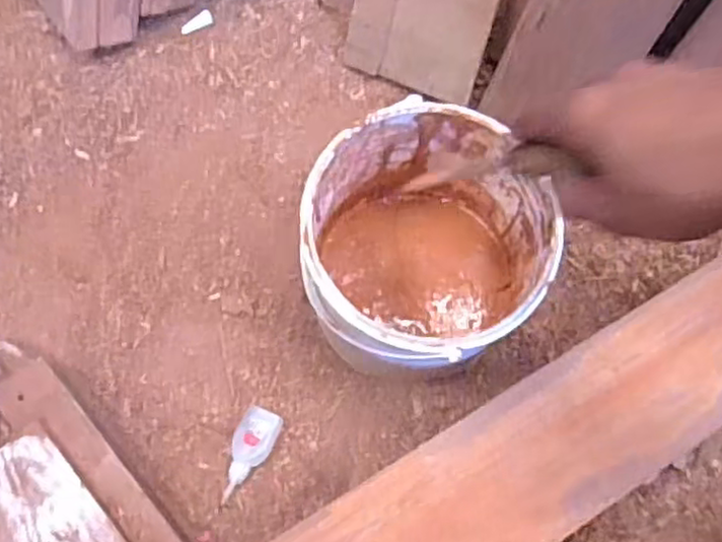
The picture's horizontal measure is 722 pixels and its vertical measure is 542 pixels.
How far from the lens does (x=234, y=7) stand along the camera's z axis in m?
0.758

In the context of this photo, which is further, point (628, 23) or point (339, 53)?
point (339, 53)

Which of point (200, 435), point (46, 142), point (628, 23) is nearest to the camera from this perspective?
point (628, 23)

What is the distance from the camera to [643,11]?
0.547 metres

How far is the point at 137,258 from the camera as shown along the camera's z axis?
0.672 meters

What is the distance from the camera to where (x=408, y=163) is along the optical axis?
1.970ft

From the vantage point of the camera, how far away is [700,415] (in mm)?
512

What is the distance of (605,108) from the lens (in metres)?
0.295

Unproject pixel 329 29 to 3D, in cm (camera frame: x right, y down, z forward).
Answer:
(-3.4, -25.5, 74.7)

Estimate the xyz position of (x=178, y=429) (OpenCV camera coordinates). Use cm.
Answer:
(-16.1, 14.1, 62.6)

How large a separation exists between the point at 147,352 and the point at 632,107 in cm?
49.2

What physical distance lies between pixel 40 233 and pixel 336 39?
0.357 metres

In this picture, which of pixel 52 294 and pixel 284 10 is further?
pixel 284 10

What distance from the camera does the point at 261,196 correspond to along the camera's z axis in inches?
27.31

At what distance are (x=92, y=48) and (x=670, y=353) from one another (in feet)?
2.006

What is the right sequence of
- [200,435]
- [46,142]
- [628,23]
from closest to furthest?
[628,23], [200,435], [46,142]

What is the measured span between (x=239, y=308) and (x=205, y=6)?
0.339 metres

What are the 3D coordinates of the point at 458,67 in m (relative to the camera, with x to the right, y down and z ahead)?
(0.094, -0.196, 0.680)

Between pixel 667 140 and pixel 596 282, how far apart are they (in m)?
0.414

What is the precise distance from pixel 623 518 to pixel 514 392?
0.178m

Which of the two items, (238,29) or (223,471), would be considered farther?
(238,29)

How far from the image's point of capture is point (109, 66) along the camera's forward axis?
2.404 feet

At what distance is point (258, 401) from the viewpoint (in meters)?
0.631
